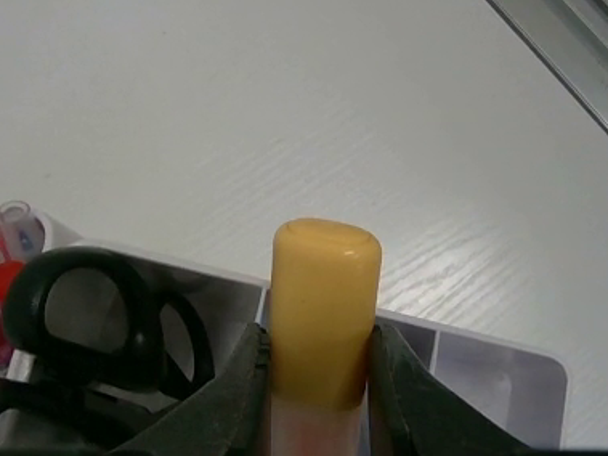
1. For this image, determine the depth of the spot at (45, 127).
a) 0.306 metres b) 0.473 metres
a) 0.306 metres
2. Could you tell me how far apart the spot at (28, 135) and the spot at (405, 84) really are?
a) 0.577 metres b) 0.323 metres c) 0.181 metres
c) 0.181 metres
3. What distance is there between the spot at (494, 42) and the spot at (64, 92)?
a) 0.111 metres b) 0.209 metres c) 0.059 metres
b) 0.209 metres
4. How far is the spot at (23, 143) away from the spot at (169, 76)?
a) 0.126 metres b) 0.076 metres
b) 0.076 metres
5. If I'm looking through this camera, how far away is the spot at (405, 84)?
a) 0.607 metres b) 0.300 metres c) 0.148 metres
b) 0.300 metres
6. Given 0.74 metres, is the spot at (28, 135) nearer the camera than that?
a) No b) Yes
b) Yes
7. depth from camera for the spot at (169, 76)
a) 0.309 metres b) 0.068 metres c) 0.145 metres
a) 0.309 metres
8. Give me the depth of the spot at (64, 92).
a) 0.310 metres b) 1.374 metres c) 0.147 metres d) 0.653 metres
a) 0.310 metres
